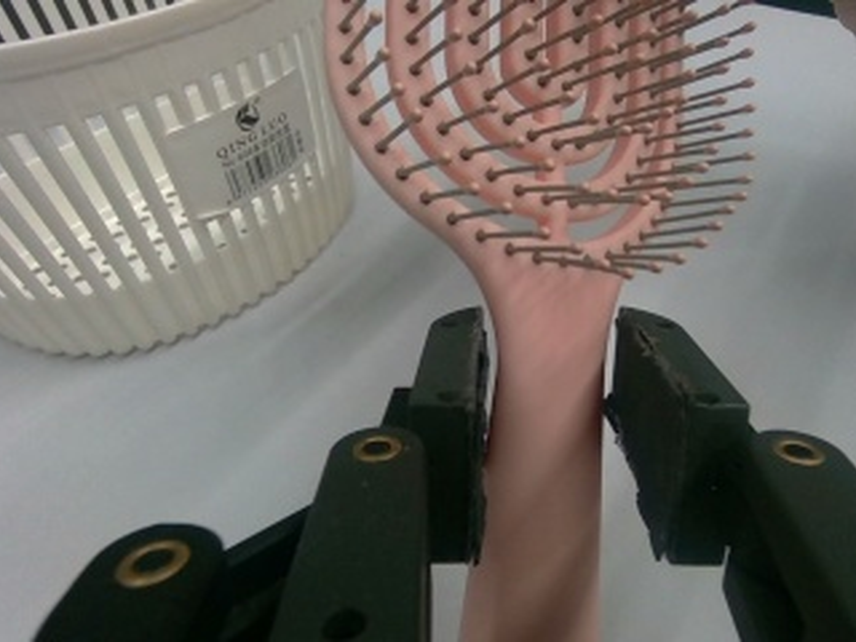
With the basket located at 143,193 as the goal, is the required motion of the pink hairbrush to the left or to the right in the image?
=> Left
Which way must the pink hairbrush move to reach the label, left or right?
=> Left
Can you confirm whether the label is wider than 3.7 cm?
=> No
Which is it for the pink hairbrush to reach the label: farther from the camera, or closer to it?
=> Farther
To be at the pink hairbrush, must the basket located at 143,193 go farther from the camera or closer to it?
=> Closer
